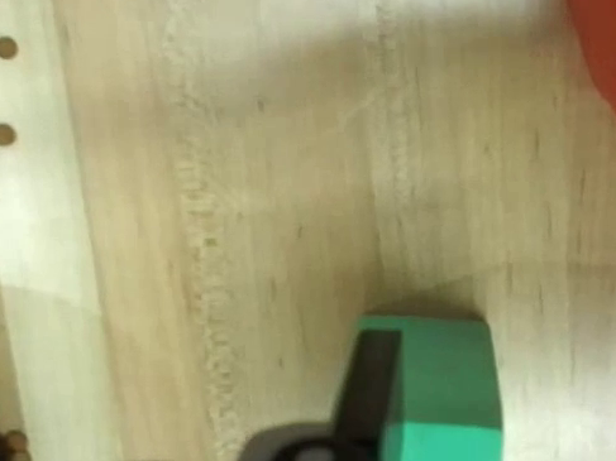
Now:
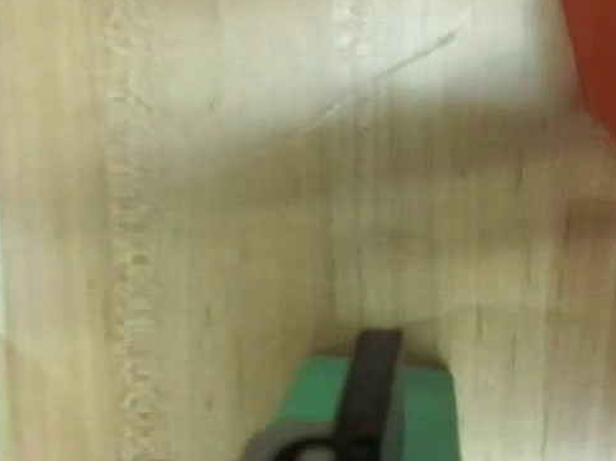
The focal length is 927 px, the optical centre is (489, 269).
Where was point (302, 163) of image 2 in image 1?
[344, 149]
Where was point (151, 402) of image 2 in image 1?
[229, 363]
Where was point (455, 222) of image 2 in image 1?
[481, 192]
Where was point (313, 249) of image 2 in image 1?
[358, 223]
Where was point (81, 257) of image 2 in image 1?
[159, 242]
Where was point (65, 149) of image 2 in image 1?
[137, 150]
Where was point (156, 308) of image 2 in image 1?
[226, 283]
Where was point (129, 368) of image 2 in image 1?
[208, 335]
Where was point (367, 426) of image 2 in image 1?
on the gripper
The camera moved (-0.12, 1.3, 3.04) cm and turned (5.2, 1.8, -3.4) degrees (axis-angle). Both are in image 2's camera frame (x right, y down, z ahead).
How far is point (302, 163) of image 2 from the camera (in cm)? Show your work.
In image 1: (344, 149)
Lens distortion: small
With the camera's turn undone = (344, 149) rotated by (-5.2, -1.8, 3.4) degrees = (320, 224)
Disparity in y = 224 - 163 = 61 px
Pixels from centre = 224 - 269 = -45 px
Depth = (focal length · move down - pixels from centre · move ahead) / disparity = (927 · 1.3 - (-45) · 3.04) / 61 = (1205.1 - (-136.8)) / 61 = 1341.9 / 61 = 22.0 cm
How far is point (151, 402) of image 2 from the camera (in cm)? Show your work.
In image 1: (229, 363)
Lens distortion: small
With the camera's turn undone = (229, 363) rotated by (-5.2, -1.8, 3.4) degrees = (186, 433)
Disparity in x = 186 - 151 = 35 px
Pixels from centre = 186 - 489 = -303 px
Depth = (focal length · move right - pixels from centre · move ahead) / disparity = (927 · (-0.12) - (-303) · 3.04) / 35 = (-111.24 - (-921.12)) / 35 = 809.88 / 35 = 23.1 cm
